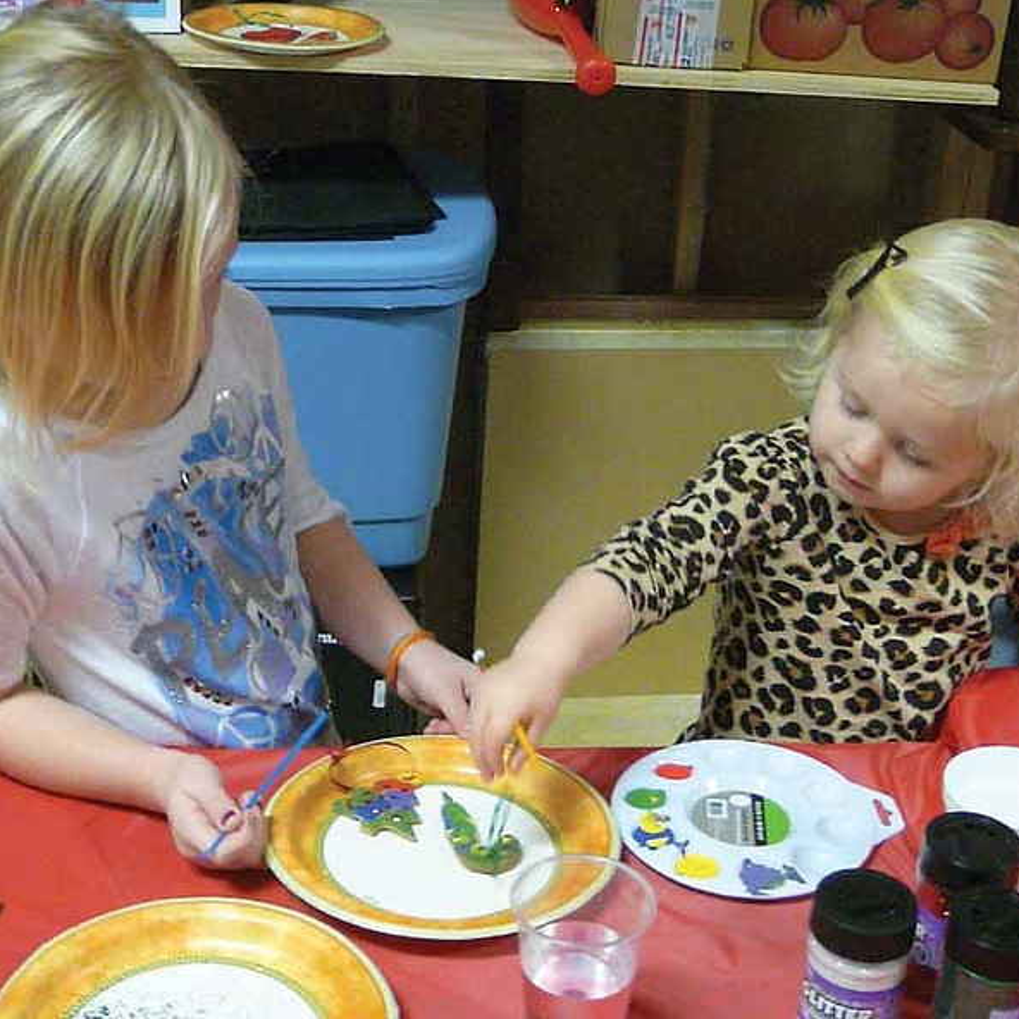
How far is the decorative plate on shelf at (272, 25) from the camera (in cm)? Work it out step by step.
Edges: (183, 28), (384, 28)
True span ≈ 25.3 cm
Span in the image = 384 - 183 = 201 px
Focal length ≈ 1460 px
Distance = focal length · true span / span in the image = 1460 · 25.3 / 201 = 183.8 cm
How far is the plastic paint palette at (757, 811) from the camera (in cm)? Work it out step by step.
Edges: (610, 796), (901, 833)
True span ≈ 21.1 cm
Span in the image = √((901 - 610)² + (833 - 796)²) = 293 px
Distance = focal length · true span / span in the image = 1460 · 21.1 / 293 = 105.1 cm
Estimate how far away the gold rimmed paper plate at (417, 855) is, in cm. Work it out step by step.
Edges: (266, 842), (620, 842)
True span ≈ 24.8 cm
Span in the image = 620 - 266 = 354 px
Distance = focal length · true span / span in the image = 1460 · 24.8 / 354 = 102.3 cm
